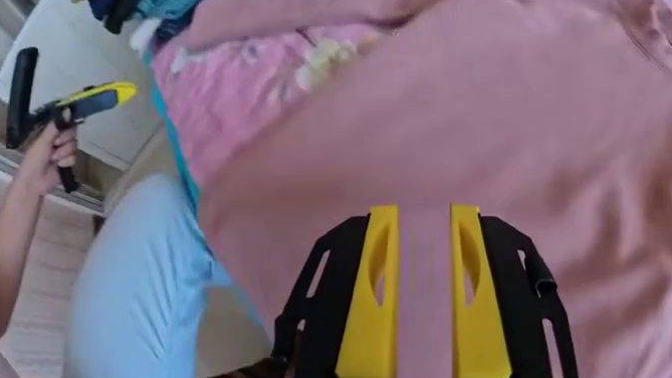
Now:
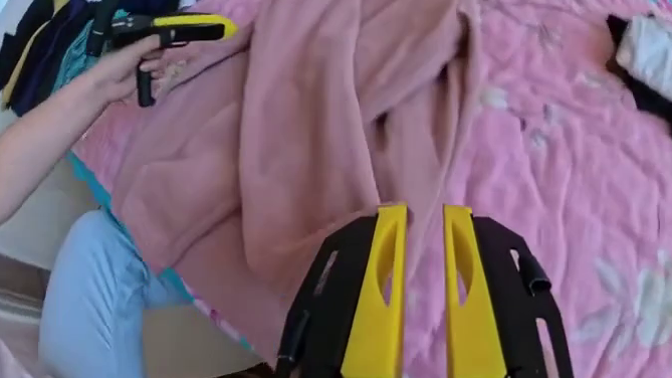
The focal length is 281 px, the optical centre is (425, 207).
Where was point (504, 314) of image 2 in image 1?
on the gripper
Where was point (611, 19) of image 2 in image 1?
out of view
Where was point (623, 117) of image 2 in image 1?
out of view
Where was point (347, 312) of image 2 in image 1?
on the gripper
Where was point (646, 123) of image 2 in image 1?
out of view
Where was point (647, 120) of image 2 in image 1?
out of view
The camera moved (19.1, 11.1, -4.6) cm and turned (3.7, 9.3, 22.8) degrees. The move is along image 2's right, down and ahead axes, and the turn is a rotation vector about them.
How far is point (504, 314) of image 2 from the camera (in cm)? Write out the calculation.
Match in image 1: it moves with the camera, so can't triangulate
Estimated depth: about 7.2 cm
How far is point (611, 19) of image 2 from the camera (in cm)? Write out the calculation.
Match in image 1: out of view, so can't triangulate
Estimated depth: about 30.7 cm
